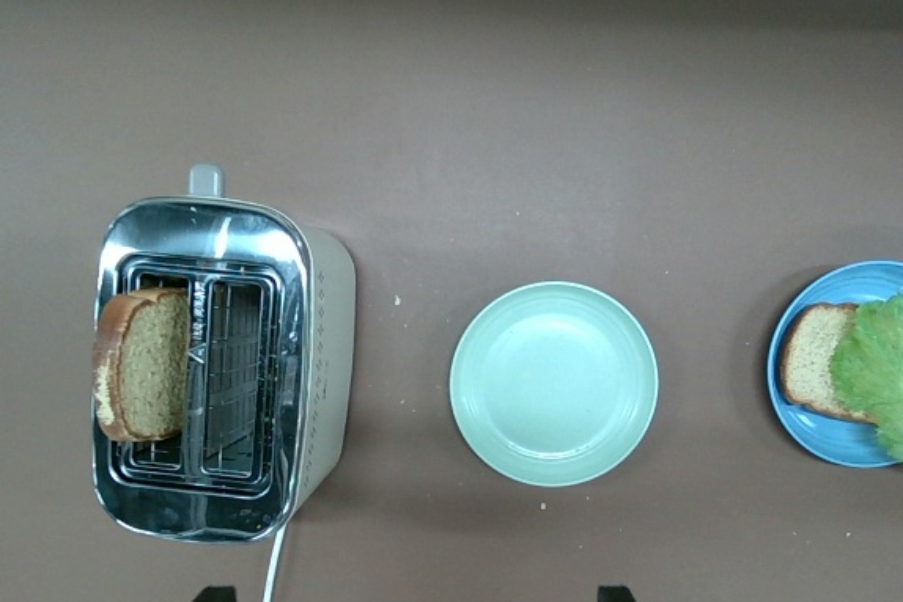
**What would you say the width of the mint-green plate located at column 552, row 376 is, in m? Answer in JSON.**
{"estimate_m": 0.199}

